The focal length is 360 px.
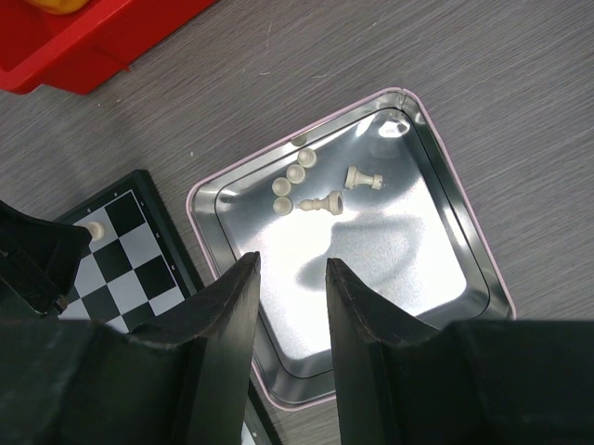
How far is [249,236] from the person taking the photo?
1.035 ft

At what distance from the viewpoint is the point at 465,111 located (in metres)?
0.282

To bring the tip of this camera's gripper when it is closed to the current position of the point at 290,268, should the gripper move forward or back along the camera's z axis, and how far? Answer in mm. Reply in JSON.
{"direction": "forward", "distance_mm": 161}

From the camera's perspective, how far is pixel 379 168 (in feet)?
0.963

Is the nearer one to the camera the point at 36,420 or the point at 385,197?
the point at 36,420

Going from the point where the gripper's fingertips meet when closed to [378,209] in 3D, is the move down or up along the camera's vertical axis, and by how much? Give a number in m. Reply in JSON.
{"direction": "up", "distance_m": 0.029}

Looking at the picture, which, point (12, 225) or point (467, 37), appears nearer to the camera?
point (12, 225)

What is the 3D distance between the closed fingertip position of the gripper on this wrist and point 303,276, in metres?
0.162

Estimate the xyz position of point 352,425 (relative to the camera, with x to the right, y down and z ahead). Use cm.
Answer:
(1.2, 4.7, 8.3)

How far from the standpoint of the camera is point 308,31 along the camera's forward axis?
303 mm

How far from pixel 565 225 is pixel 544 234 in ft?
0.052

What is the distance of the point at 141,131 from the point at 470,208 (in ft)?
0.939

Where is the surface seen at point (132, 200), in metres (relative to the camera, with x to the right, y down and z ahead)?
(-0.148, -0.019, 0.322)

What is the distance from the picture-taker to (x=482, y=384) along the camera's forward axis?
0.032 m

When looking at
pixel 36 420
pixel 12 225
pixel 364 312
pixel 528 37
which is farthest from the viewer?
pixel 528 37

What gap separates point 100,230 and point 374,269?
0.802 ft

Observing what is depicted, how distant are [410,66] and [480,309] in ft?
0.653

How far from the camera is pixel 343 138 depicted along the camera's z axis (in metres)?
0.297

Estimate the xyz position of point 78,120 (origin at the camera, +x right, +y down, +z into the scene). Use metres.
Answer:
(-0.213, -0.098, 0.348)

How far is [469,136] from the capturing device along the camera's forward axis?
0.282m

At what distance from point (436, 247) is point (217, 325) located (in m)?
0.245

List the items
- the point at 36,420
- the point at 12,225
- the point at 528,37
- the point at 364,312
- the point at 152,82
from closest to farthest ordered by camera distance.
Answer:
the point at 36,420, the point at 364,312, the point at 12,225, the point at 528,37, the point at 152,82

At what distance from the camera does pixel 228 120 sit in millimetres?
319

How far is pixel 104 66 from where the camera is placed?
31.2 centimetres

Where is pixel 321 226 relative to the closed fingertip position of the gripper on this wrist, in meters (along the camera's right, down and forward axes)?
(0.022, -0.014, 0.155)

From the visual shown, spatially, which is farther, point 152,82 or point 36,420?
point 152,82

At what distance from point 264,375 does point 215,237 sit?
4.45 inches
